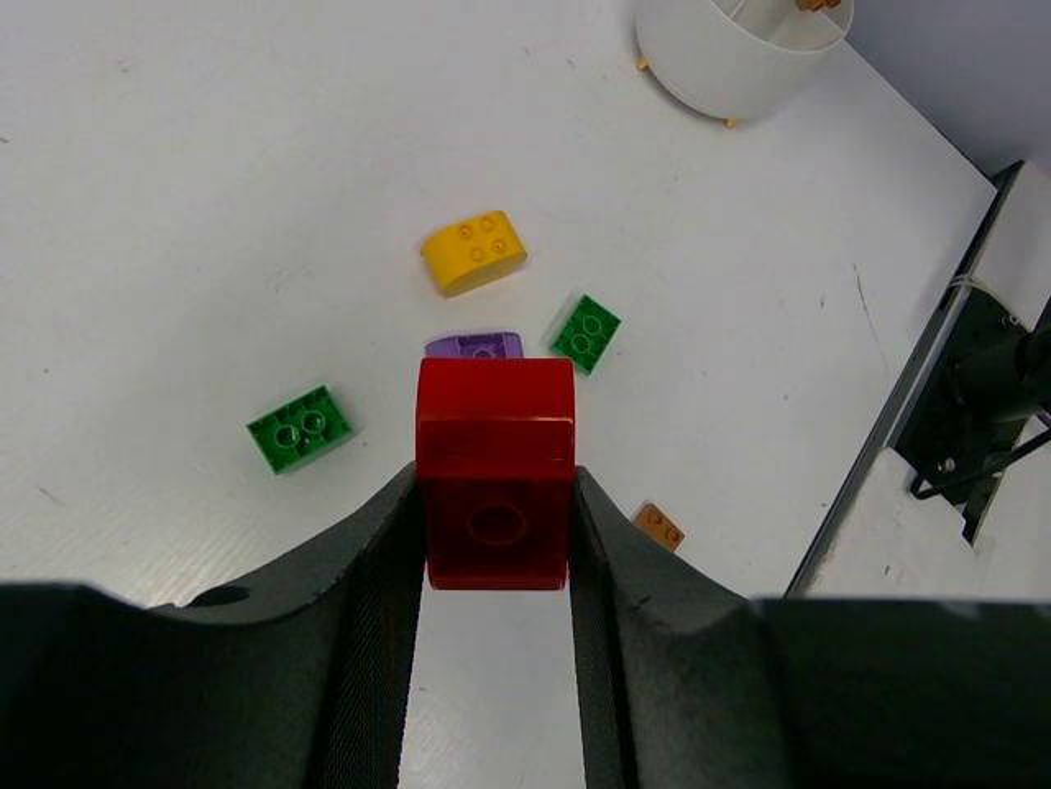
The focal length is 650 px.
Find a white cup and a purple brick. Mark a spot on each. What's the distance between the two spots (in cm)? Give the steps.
White cup: pixel (728, 58), depth ≈ 45.5 cm
Purple brick: pixel (504, 344), depth ≈ 40.3 cm
Difference in the image plane ≈ 26.2 cm
Depth difference = 45.5 − 40.3 = 5.2 cm
Total distance = √(difference in the image plane² + depth difference²) = √(26.2² + 5.2²) = 26.7 cm
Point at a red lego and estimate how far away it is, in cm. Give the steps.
Pixel: (495, 418)
Edges: (417, 474), (573, 474)
Size in the image = 573 − 417 = 156 px
True size ≈ 3.1 cm
Distance = focal length × true size ÷ size in the image = 650 × 3.1 ÷ 156 = 12.9 cm
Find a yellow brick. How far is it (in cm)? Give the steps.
Pixel: (480, 250)
Edges: (433, 272), (515, 231)
Size in the image = √((515 − 433)² + (272 − 231)²) = 92 px
True size ≈ 5.9 cm
Distance = focal length × true size ÷ size in the image = 650 × 5.9 ÷ 92 = 41.7 cm
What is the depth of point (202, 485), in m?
0.349
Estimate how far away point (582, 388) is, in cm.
43.4
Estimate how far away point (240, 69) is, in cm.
41.7
